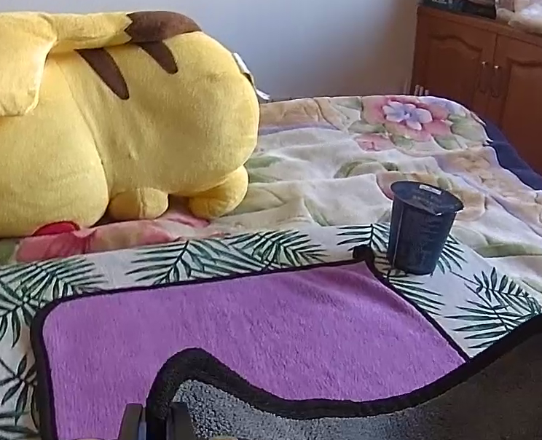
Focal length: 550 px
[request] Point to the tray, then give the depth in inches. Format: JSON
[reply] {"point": null, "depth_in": null}
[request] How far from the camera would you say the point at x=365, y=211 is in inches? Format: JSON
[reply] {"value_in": 24.7}
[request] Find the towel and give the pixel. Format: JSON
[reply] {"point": [229, 325]}
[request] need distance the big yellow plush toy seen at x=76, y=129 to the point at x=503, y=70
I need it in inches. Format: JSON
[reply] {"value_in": 55.0}
